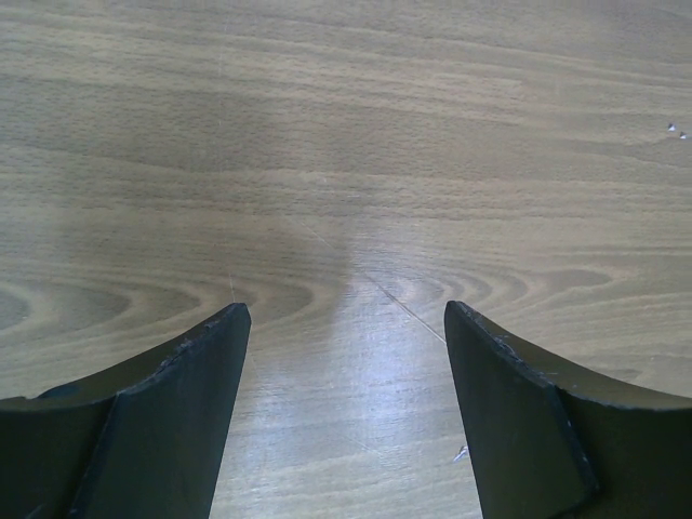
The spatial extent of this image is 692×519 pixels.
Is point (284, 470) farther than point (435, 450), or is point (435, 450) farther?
point (435, 450)

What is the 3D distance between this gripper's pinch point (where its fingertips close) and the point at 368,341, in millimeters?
59

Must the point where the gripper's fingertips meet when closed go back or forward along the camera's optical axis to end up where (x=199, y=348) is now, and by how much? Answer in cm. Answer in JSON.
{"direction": "back", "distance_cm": 4.7}

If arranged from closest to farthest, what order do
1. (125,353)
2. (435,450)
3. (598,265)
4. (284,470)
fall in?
(125,353) → (284,470) → (435,450) → (598,265)

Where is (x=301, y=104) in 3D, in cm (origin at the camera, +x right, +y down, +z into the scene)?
(-2.2, -7.1, 18.8)

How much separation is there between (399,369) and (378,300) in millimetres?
37

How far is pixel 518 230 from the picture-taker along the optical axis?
0.224 metres

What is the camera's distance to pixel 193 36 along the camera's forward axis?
0.571 ft

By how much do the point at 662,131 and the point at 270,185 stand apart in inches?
9.14

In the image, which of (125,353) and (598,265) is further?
(598,265)

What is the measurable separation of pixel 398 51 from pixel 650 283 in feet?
0.660

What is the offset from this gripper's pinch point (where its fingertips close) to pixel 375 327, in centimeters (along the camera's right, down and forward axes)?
(1.4, 1.3, 5.5)

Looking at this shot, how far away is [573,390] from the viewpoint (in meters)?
0.072

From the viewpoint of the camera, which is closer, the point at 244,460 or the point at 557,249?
the point at 244,460

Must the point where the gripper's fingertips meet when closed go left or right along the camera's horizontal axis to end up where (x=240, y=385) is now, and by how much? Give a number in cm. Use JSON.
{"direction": "left", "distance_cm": 4.7}

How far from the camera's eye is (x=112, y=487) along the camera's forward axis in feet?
0.222

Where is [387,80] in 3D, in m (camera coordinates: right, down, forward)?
(0.018, -0.086, 0.199)

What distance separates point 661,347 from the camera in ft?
0.844

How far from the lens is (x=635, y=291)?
0.249 meters

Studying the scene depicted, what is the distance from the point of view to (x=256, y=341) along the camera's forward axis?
0.189m

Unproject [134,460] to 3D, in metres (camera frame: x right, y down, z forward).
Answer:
(-0.037, 0.034, 0.072)

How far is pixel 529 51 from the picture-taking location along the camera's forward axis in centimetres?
21.9

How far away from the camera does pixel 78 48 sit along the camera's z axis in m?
0.163

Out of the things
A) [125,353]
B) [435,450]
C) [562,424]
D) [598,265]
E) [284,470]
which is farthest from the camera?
[598,265]

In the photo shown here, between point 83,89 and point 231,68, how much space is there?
2.29 inches

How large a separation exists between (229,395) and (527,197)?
179 mm

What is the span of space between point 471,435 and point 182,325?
0.124 m
